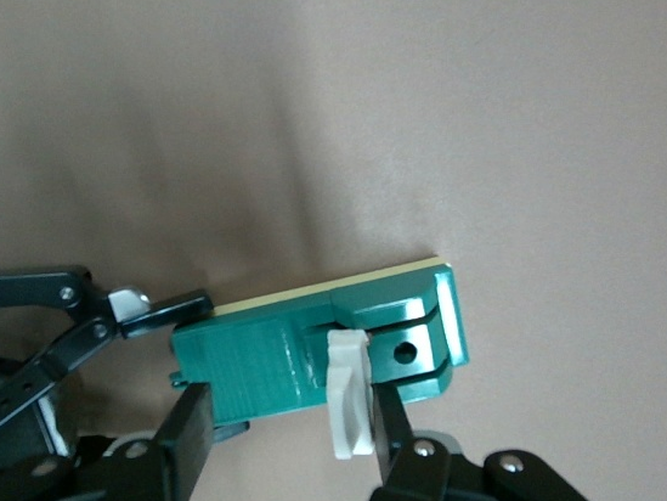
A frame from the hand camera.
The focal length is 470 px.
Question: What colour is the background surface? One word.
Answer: Beige

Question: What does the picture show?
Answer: Black gripper parts are around a teal device with a white piece on it, in front of a plain pale surface.

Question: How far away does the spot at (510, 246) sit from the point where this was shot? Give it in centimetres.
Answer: 22.0

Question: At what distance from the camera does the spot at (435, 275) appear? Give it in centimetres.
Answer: 19.4

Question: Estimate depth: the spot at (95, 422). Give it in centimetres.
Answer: 22.2

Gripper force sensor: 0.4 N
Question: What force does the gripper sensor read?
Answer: It reads 0.4 N.

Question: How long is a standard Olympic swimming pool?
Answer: An Olympic swimming pool is 50 metres long.

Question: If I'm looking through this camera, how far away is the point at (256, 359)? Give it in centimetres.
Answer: 19.0

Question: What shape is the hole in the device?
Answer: The hole is round.

